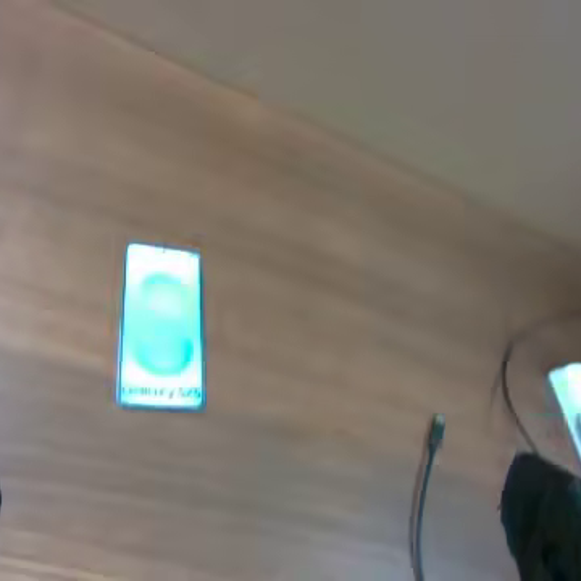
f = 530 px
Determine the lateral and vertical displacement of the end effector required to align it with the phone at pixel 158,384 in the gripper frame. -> Left: 0.080 m / down: 0.179 m
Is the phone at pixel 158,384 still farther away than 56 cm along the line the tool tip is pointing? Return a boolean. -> False
